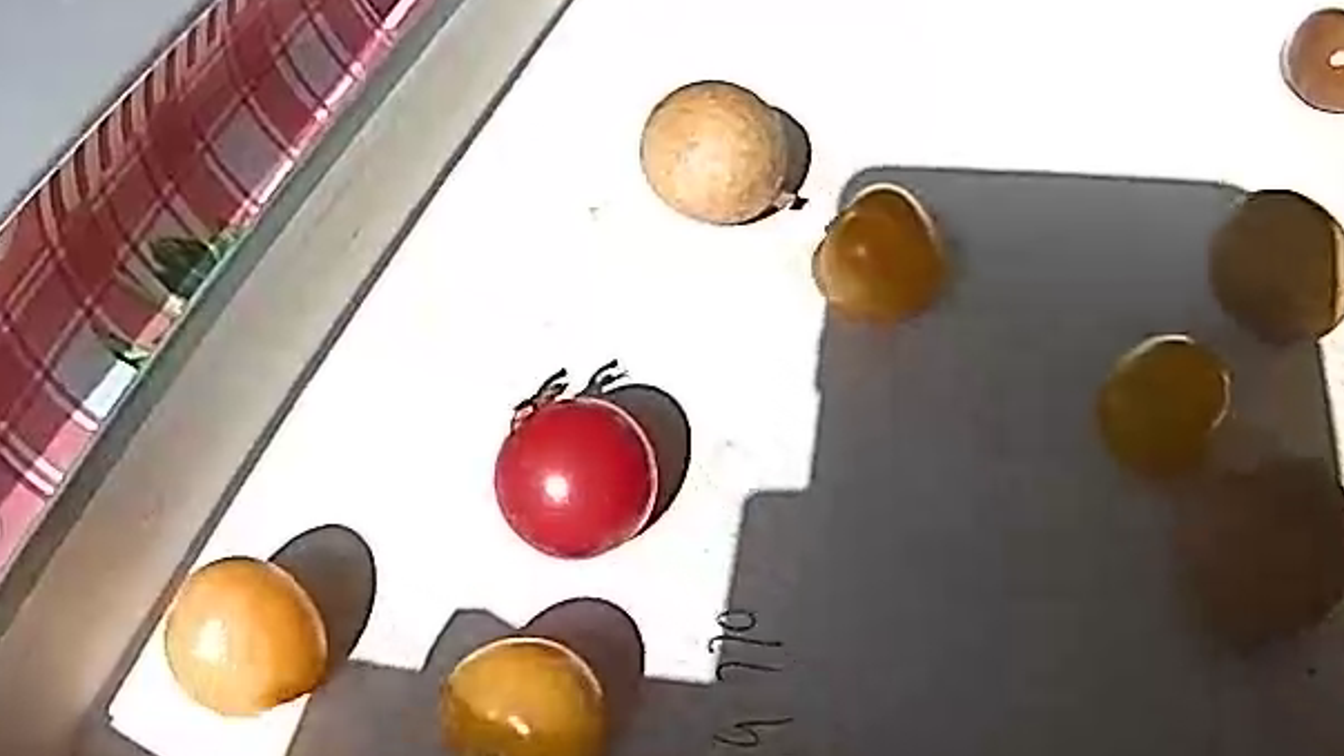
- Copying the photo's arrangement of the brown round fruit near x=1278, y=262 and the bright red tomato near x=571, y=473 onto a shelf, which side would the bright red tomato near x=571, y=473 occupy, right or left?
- left
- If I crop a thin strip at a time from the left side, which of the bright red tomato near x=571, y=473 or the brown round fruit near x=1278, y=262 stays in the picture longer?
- the brown round fruit
